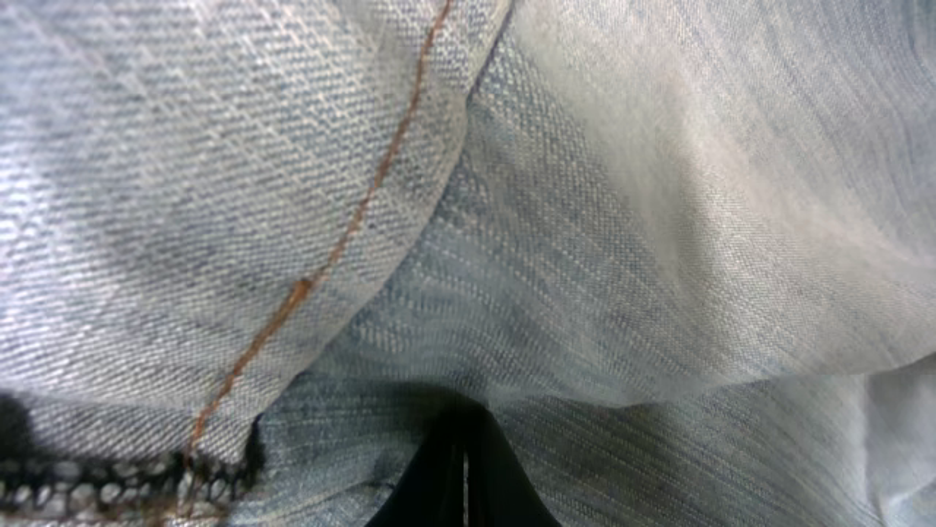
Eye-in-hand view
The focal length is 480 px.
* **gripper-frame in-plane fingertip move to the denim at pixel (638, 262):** right 4 centimetres; up 3 centimetres
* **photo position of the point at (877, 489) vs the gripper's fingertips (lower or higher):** lower
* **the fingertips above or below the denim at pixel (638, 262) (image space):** below
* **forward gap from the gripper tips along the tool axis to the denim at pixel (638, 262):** 2 centimetres
